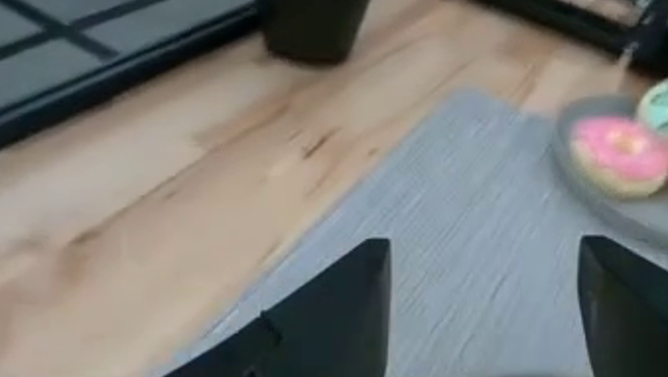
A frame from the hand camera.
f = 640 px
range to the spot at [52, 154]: 45.3 centimetres
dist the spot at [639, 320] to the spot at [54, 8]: 260.6 centimetres
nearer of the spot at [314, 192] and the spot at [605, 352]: the spot at [605, 352]
